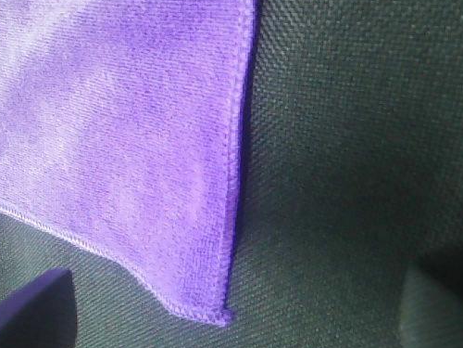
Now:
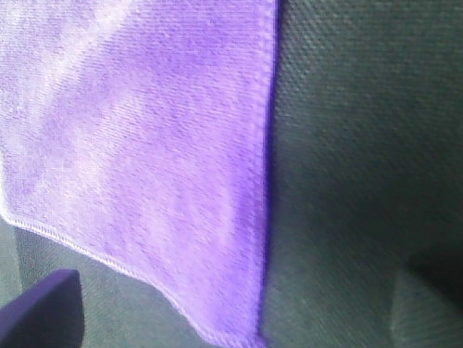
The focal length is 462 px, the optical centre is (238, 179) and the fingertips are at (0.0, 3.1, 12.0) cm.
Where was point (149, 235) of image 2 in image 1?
[116, 211]
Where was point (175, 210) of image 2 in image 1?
[145, 186]
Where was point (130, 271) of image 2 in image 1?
[95, 249]
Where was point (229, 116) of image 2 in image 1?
[204, 91]
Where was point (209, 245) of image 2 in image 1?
[179, 220]
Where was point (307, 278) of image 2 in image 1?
[281, 249]
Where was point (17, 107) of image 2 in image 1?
out of view
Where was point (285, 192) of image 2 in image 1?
[258, 167]
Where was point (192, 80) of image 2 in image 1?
[167, 54]
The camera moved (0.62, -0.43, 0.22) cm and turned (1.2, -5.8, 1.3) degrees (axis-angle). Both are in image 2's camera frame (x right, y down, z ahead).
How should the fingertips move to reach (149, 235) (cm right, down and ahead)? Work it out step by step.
Match in image 1: (116, 211)
Lens distortion: small
Corrected for the turn = (116, 211) rotated by (-1.2, 5.8, -1.3) degrees = (166, 222)
Disparity in x = 166 - 149 = 17 px
Pixels from centre = 166 - 238 = -72 px
Depth = (focal length × move right - pixels from centre × move ahead) / disparity = (462 × 0.62 - (-72) × 0.22) / 17 = (286.44 - (-15.84)) / 17 = 302.28 / 17 = 17.8 cm
Right of the camera = (x - centre x) × depth / focal length = (149 - 238) × 17.8 / 462 = -3.4 cm
Down from the camera = (y - centre y) × depth / focal length = (235 - 179) × 17.8 / 462 = 2.2 cm
From the fingertips = (right, down, depth) - fingertips = (-3.4, 2.2, 17.8) - (0.0, 3.1, 12.0) = (-3.4, -0.9, 5.8) cm
Between the fingers? no
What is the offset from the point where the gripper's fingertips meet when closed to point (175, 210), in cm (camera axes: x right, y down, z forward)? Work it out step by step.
Match in image 1: (145, 186)
Lens distortion: small
Corrected for the turn = (145, 186) rotated by (-1.2, 5.8, -1.3) degrees = (193, 197)
Disparity in x = 193 - 175 = 18 px
Pixels from centre = 193 - 238 = -45 px
Depth = (focal length × move right - pixels from centre × move ahead) / disparity = (462 × 0.62 - (-45) × 0.22) / 18 = (286.44 - (-9.9)) / 18 = 296.34 / 18 = 16.5 cm
Right of the camera = (x - centre x) × depth / focal length = (175 - 238) × 16.5 / 462 = -2.2 cm
Down from the camera = (y - centre y) × depth / focal length = (210 - 179) × 16.5 / 462 = 1.1 cm
From the fingertips = (right, down, depth) - fingertips = (-2.2, 1.1, 16.5) - (0.0, 3.1, 12.0) = (-2.2, -2.0, 4.5) cm
Between the fingers? no
